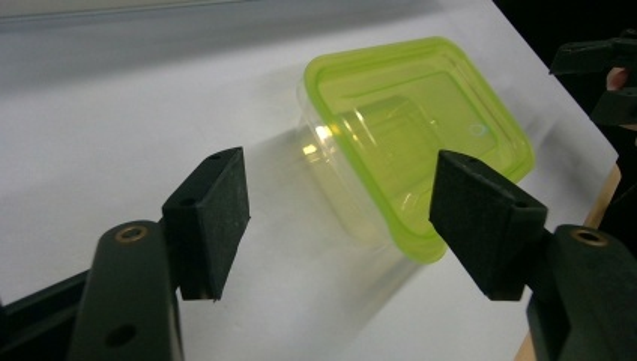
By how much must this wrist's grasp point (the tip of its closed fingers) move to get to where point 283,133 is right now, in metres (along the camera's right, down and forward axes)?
(-0.026, -0.024, 0.089)

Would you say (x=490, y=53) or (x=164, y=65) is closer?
(x=164, y=65)

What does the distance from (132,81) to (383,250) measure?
6.54 inches

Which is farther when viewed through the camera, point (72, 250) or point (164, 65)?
point (164, 65)

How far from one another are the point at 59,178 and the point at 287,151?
0.108 m

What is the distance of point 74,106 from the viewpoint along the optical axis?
150 mm

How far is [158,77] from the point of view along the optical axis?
0.578 ft

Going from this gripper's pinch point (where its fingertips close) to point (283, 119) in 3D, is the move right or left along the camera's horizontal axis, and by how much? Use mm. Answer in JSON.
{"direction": "left", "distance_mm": 27}

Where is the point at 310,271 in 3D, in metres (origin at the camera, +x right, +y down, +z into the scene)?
(-0.004, 0.047, 0.168)

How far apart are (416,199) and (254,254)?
11.8 cm

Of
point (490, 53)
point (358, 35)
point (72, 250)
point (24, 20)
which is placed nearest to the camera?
point (72, 250)

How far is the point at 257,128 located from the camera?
0.625 feet

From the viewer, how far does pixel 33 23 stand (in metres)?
0.158

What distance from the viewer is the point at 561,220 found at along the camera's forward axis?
300 millimetres

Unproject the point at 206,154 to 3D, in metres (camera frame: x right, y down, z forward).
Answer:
(-0.058, -0.014, 0.169)

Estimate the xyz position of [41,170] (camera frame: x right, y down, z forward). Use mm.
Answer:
(-115, -4, 134)

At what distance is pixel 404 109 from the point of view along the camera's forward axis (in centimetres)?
25.0

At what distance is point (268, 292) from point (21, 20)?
0.576 ft

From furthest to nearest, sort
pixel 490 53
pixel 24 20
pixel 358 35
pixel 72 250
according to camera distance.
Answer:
1. pixel 490 53
2. pixel 358 35
3. pixel 24 20
4. pixel 72 250

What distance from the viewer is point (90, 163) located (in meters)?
0.144

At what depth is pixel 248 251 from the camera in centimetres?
15.8

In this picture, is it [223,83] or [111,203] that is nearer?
[111,203]

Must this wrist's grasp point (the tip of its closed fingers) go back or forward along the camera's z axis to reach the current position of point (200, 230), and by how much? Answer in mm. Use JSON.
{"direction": "back", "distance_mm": 41}

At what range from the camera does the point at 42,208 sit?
129 millimetres

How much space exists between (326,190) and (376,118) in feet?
0.245

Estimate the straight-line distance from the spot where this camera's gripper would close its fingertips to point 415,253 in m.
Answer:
0.068

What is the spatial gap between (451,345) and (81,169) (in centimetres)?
21.1
